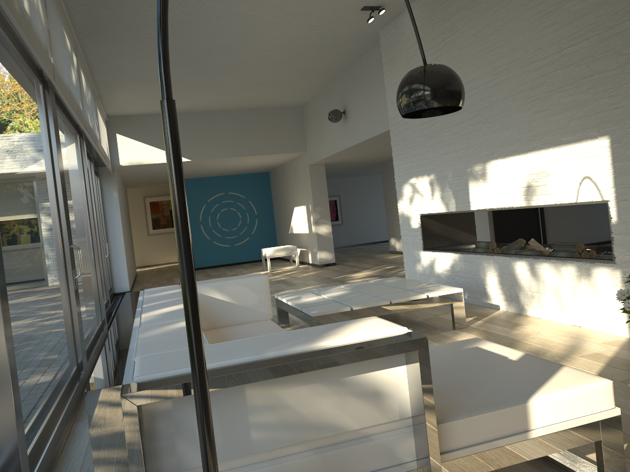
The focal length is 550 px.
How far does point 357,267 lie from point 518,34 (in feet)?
19.4

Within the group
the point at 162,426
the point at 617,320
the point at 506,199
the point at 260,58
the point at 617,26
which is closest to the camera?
the point at 162,426

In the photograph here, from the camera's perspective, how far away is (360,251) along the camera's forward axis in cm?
1339

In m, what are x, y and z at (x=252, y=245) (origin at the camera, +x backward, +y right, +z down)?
(-13.43, -1.54, 0.41)

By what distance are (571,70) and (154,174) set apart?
30.1 ft

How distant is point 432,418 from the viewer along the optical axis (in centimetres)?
145

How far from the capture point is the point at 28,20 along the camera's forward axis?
3.03 m

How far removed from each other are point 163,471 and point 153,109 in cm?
849

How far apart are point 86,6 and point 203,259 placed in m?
8.72

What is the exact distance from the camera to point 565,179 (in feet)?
12.6

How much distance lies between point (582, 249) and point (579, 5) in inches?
69.2

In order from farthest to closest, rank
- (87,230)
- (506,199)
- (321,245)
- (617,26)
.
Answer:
(321,245) → (87,230) → (506,199) → (617,26)

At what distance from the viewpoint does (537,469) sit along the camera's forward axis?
1.95 meters

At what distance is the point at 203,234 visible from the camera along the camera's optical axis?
1309 cm

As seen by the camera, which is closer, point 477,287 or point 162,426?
point 162,426

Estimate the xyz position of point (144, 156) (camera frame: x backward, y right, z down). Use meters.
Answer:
(-9.42, -2.95, -1.25)

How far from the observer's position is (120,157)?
9311 mm

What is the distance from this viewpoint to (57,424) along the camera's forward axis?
270 centimetres

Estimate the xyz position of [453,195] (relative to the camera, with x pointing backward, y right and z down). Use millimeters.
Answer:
(-5254, 1330, -326)

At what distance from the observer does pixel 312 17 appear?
5.69 m

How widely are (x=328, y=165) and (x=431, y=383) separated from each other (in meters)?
9.46

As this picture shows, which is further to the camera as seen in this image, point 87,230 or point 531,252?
point 87,230

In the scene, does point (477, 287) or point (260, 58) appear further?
point (260, 58)
